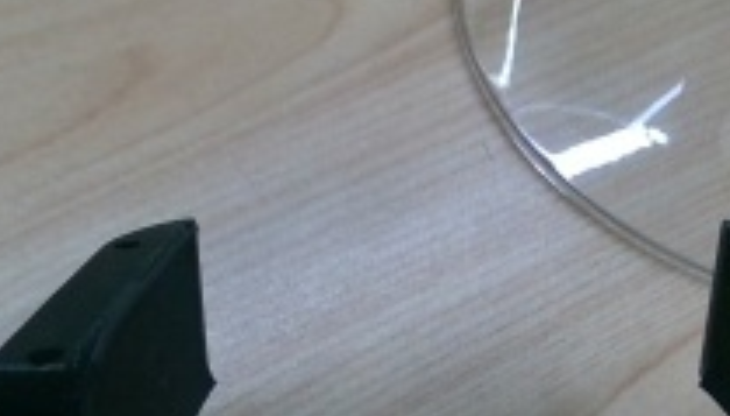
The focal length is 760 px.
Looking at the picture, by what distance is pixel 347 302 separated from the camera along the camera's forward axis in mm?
130

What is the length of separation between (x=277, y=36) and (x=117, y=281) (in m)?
0.092

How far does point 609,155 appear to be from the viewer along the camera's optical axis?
150 millimetres

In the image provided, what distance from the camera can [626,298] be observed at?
135 millimetres

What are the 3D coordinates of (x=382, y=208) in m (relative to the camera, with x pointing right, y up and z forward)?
(0.003, 0.000, 0.140)

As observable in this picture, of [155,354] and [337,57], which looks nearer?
[155,354]

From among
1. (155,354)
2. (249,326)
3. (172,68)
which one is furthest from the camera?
(172,68)

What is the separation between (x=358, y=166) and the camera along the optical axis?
5.66 inches

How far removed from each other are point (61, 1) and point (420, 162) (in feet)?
0.264

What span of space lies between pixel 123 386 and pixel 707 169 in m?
0.124

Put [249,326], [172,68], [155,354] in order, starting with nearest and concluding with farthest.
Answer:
[155,354] → [249,326] → [172,68]

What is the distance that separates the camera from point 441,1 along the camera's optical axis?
16.6cm

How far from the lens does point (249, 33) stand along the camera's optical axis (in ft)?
0.513

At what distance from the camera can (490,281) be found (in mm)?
135

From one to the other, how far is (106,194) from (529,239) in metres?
0.077

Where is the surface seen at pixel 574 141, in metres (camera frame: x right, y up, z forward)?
(0.042, 0.013, 0.151)

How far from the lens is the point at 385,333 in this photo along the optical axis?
12.8cm

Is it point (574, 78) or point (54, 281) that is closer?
point (54, 281)

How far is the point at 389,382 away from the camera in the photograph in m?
0.124

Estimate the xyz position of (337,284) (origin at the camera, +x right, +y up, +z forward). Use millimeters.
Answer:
(-5, -13, 132)

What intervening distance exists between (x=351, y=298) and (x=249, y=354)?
0.020 meters

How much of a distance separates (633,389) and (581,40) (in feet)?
0.252

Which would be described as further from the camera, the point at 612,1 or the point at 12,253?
the point at 612,1
